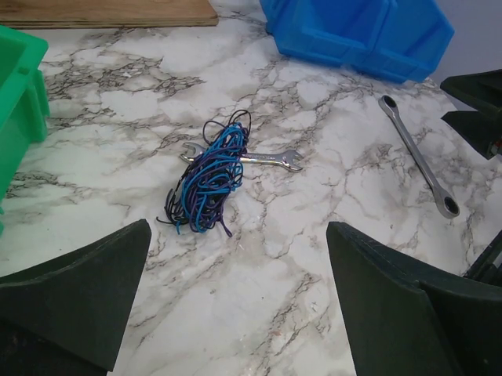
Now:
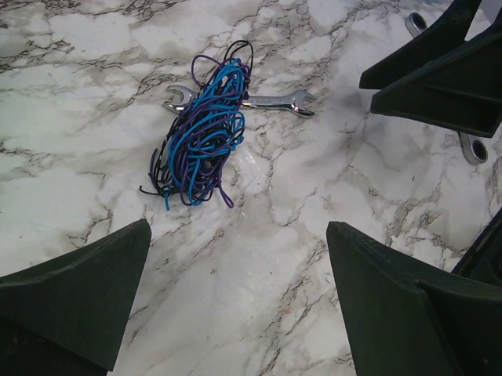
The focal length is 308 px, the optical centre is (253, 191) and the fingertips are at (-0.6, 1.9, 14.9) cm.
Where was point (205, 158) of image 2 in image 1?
[210, 194]
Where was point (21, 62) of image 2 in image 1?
[77, 122]
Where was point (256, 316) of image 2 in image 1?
[248, 334]
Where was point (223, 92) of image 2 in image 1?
[226, 146]
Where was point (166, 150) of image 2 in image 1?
[180, 187]
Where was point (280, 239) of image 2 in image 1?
[271, 269]
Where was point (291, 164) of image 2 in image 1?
[282, 207]
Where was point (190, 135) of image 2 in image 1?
[200, 176]
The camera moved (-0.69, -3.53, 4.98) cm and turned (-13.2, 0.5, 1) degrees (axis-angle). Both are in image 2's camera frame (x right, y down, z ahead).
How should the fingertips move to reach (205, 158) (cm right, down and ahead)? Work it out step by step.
In image 1: (210, 194)
Lens distortion: small
Corrected for the turn = (210, 194) rotated by (13.2, -0.5, -1) degrees = (206, 123)
Shift in y = 123 - 158 = -35 px
Pixels from centre = 123 - 191 = -68 px
Depth = (focal length * move down - pixels from centre * move ahead) / shift = (308 * (-3.53) - (-68) * 4.98) / (-35) = (-1087.24 - (-338.64)) / (-35) = -748.6 / (-35) = 21.4 cm
Right of the camera = (x - centre x) * depth / focal length = (205 - 253) * 21.4 / 308 = -3.3 cm
Down from the camera = (y - centre y) * depth / focal length = (158 - 191) * 21.4 / 308 = -2.3 cm
Offset = (right, down, depth) - fingertips = (-3.3, -2.3, 21.4) - (-0.6, 1.9, 14.9) = (-2.7, -4.2, 6.5) cm
Would the fingertips close on that exact spot? no
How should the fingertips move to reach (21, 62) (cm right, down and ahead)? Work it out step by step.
In image 1: (77, 122)
Lens distortion: small
Corrected for the turn = (77, 122) rotated by (13.2, -0.5, -1) degrees = (57, 45)
Shift in x = 57 - 21 = 36 px
Pixels from centre = 57 - 253 = -196 px
Depth = (focal length * move right - pixels from centre * move ahead) / shift = (308 * (-0.69) - (-196) * 4.98) / 36 = (-212.52 - (-976.08)) / 36 = 763.56 / 36 = 21.2 cm
Right of the camera ~ -16.2 cm
Down from the camera ~ -9.0 cm
Offset = (right, down, depth) - fingertips = (-16.2, -9.0, 21.2) - (-0.6, 1.9, 14.9) = (-15.6, -10.9, 6.3) cm
Would the fingertips close on that exact spot? no
